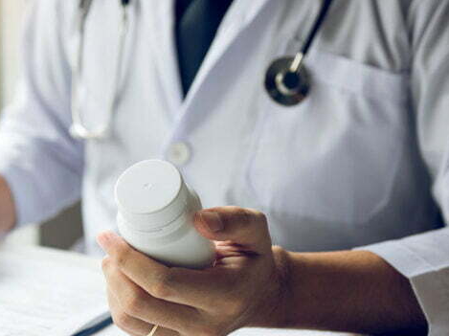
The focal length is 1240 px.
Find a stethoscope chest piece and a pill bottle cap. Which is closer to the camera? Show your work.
Stethoscope chest piece: pixel (287, 81), depth ≈ 103.5 cm
Pill bottle cap: pixel (150, 194), depth ≈ 76.4 cm
Depths: 76.4 < 103.5
Closer to the camera: pill bottle cap
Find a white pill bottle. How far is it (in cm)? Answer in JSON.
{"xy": [161, 214], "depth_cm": 76.0}
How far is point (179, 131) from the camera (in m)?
1.087
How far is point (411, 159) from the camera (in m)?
1.040
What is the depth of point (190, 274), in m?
0.792
